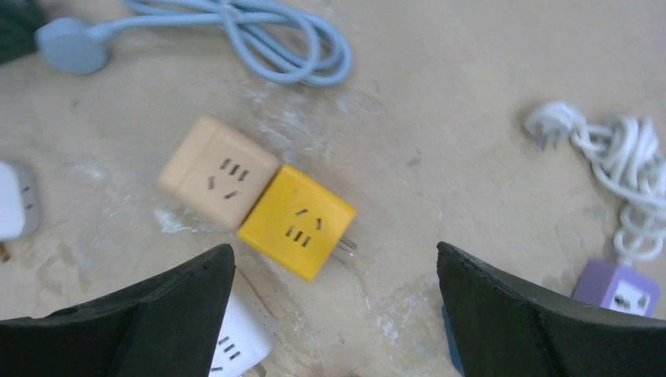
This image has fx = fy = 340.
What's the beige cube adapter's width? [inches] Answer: 2.3 inches
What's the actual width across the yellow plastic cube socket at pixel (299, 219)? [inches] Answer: 2.3 inches
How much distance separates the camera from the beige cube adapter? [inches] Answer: 8.2 inches
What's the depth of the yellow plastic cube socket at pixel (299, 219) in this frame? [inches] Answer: 8.8 inches
